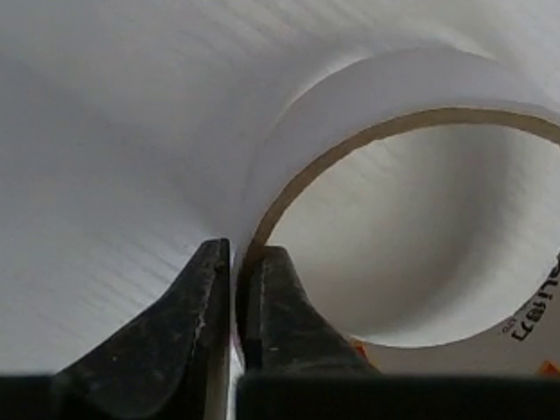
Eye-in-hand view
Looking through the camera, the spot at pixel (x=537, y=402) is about 0.035 m away.
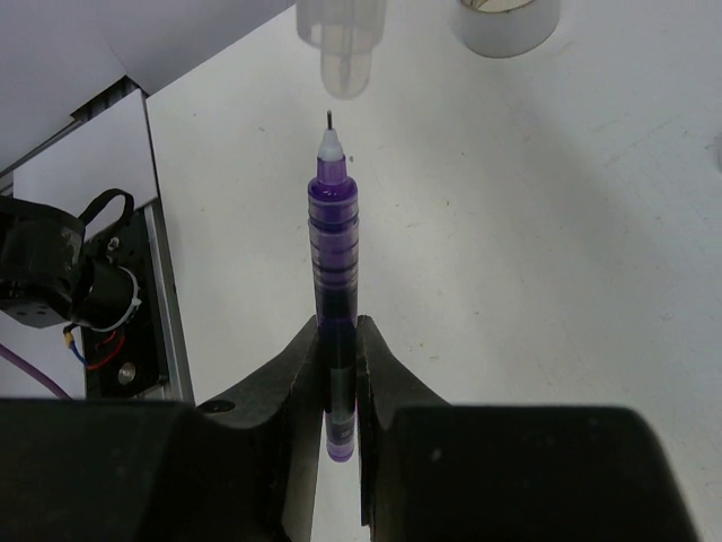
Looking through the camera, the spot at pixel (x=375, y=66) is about 0.441 m away.
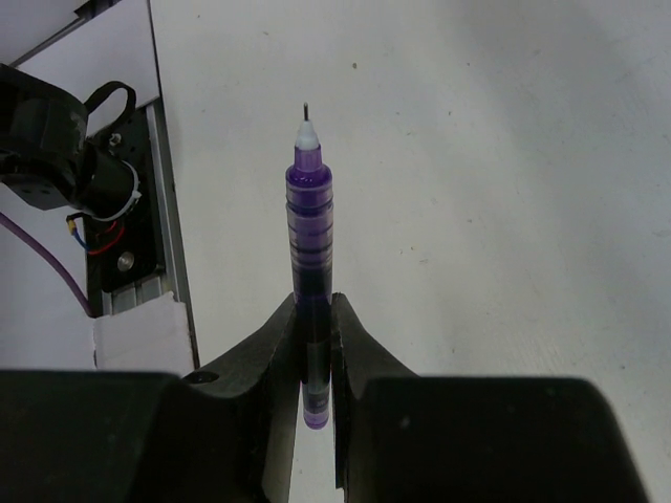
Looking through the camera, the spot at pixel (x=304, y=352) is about 0.122 m away.
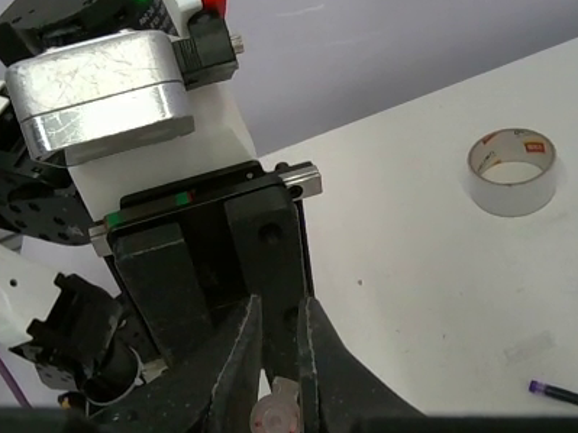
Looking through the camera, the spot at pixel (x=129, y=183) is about 0.189 m away.
